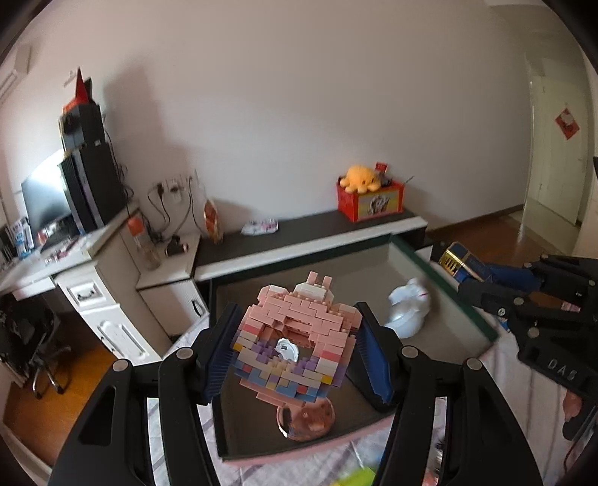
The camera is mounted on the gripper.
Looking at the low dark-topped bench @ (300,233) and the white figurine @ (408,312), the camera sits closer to the white figurine.
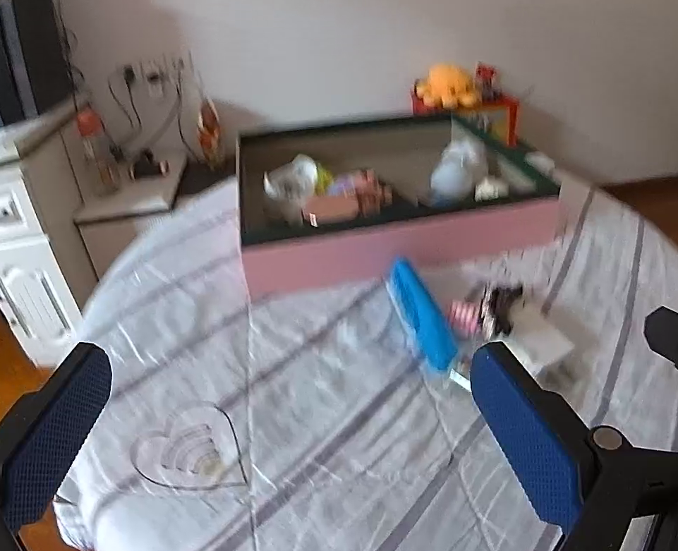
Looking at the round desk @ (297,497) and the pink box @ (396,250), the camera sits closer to the round desk.
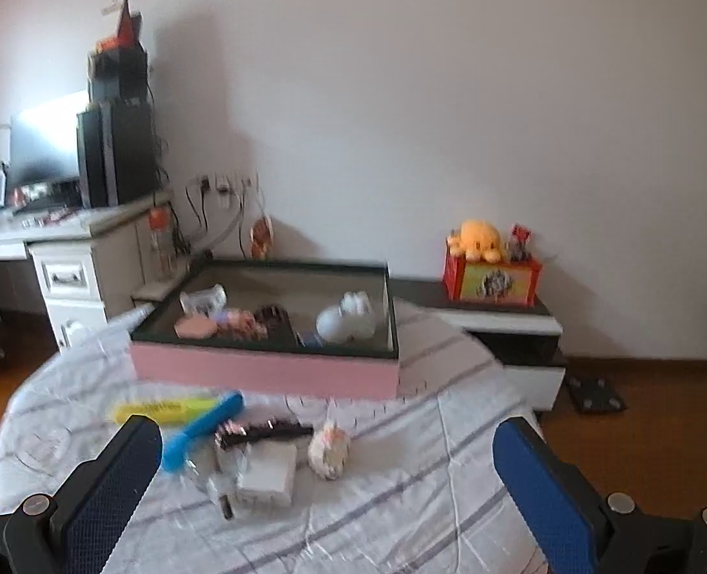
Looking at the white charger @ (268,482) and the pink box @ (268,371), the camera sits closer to the white charger.
